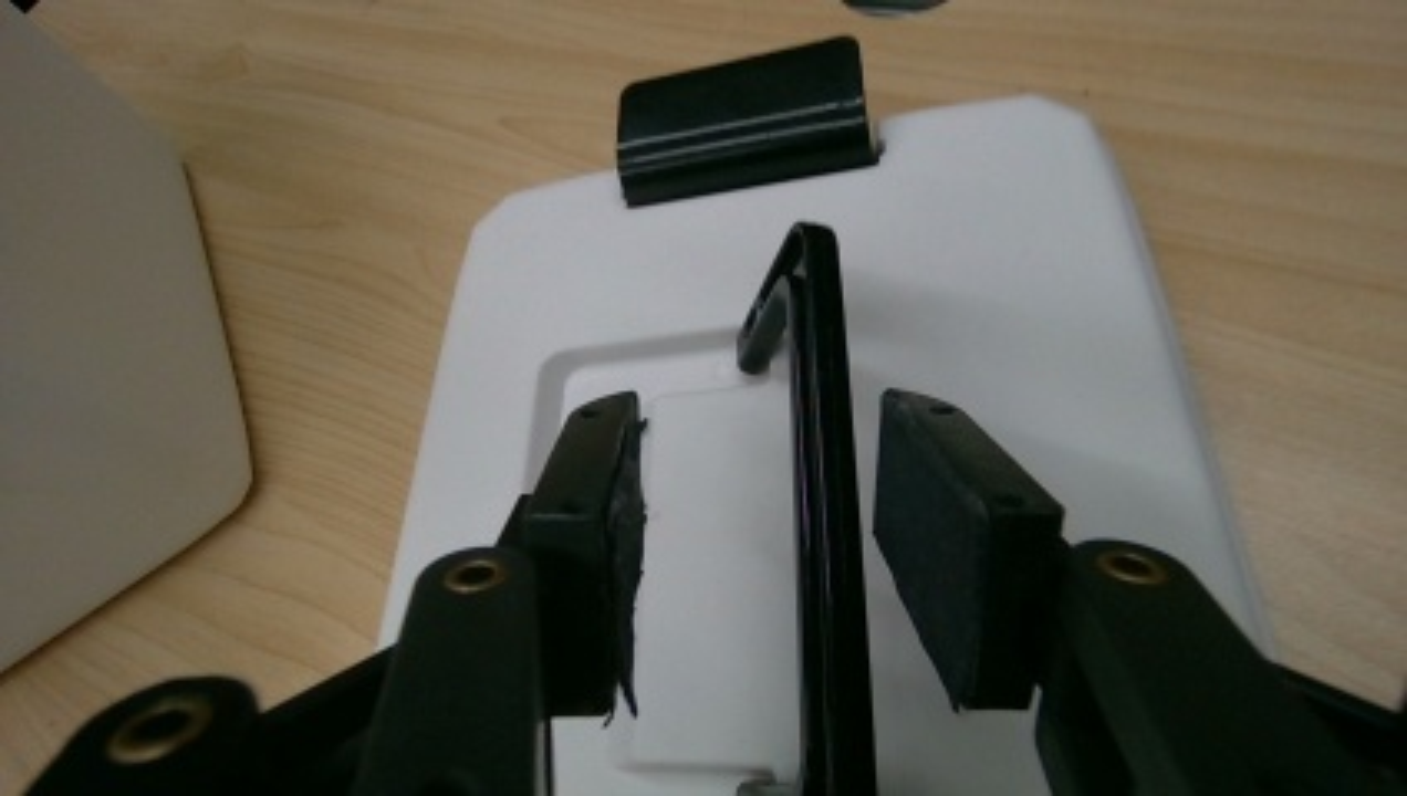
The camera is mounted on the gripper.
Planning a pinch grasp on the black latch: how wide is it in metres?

0.033m

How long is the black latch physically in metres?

0.064m

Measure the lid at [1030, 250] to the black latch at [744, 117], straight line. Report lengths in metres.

0.077m

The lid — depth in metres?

0.165m

